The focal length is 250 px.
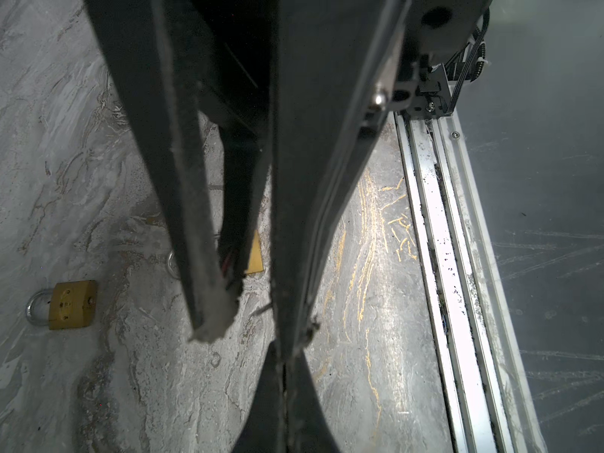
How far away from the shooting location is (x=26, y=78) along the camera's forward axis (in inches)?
14.11

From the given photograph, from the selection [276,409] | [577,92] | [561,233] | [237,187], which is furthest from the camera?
[577,92]

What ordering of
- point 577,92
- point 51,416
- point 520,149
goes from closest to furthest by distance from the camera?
point 51,416
point 520,149
point 577,92

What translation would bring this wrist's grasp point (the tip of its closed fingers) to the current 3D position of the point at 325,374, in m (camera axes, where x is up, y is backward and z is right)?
(-0.106, -0.193, 0.030)

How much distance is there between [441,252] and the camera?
324 millimetres

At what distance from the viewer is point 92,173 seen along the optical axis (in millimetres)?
329

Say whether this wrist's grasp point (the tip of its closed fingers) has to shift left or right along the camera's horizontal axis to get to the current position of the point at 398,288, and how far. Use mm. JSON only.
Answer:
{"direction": "right", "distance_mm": 121}

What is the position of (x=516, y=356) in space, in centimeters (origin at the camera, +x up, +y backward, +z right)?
(-13.2, -30.0, 23.4)

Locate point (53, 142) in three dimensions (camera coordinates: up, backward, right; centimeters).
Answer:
(11.1, -33.6, -35.6)

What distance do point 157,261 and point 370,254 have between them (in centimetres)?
26.6

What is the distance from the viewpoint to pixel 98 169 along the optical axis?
33.1 cm

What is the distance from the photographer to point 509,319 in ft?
1.010

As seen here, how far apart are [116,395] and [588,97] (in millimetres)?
721

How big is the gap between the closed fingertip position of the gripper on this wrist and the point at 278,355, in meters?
0.017

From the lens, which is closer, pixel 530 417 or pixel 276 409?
pixel 276 409

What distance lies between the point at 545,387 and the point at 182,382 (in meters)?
0.390

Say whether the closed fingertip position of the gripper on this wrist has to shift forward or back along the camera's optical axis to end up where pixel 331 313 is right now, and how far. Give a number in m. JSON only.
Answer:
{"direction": "forward", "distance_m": 0.208}

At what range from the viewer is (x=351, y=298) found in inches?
12.17

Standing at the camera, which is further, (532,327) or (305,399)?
(532,327)

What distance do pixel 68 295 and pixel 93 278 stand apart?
0.028 metres

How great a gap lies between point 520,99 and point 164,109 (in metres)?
0.506

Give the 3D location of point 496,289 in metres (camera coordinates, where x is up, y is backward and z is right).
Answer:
(-0.068, -0.315, 0.227)

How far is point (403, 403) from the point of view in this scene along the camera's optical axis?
28.7 cm

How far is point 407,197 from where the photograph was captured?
13.43 inches

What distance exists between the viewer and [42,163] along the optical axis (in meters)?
0.329

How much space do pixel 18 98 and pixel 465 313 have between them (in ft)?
2.223

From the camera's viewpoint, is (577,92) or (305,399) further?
(577,92)
